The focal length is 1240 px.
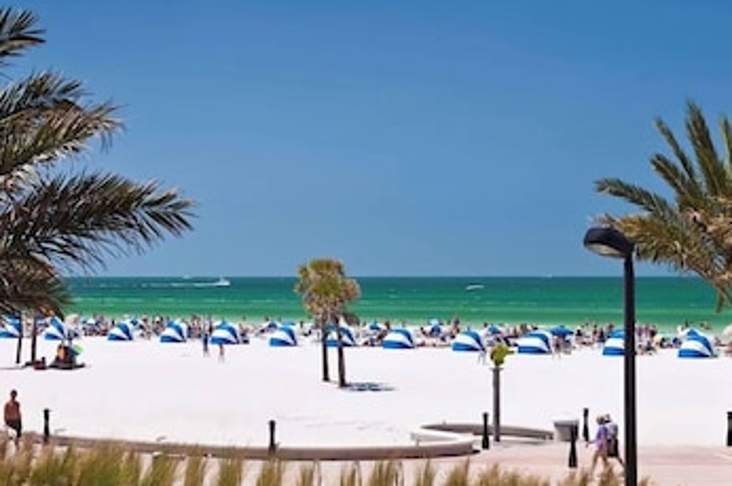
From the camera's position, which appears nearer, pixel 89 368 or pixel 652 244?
pixel 652 244

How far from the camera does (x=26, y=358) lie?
74.9 meters

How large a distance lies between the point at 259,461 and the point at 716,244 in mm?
12177

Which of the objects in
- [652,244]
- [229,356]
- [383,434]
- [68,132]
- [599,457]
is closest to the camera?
[68,132]

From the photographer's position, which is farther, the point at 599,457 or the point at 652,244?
the point at 599,457

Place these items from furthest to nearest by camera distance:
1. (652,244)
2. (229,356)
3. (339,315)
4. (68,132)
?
(229,356)
(339,315)
(652,244)
(68,132)

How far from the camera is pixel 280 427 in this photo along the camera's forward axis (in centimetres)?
3751

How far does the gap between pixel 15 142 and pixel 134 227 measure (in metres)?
1.33

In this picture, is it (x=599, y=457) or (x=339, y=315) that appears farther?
(x=339, y=315)

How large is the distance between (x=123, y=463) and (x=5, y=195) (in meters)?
13.3

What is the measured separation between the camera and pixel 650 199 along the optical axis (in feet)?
74.0

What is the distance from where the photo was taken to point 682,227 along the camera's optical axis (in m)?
22.1

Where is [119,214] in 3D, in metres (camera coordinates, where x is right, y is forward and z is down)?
(-2.24, 11.21, -0.26)

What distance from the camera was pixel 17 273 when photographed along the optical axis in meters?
12.1

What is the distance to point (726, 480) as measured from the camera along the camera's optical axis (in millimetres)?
27058

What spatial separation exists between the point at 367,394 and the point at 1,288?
1463 inches

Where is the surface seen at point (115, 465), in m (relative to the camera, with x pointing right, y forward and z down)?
(-4.56, 22.42, 4.06)

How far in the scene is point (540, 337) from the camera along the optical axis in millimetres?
74013

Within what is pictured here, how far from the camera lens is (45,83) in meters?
11.1

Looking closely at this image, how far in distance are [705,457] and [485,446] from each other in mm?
5515

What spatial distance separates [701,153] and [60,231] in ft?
47.0

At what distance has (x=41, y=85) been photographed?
36.2 feet

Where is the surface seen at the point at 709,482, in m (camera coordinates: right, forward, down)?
(7.36, 26.78, 5.15)
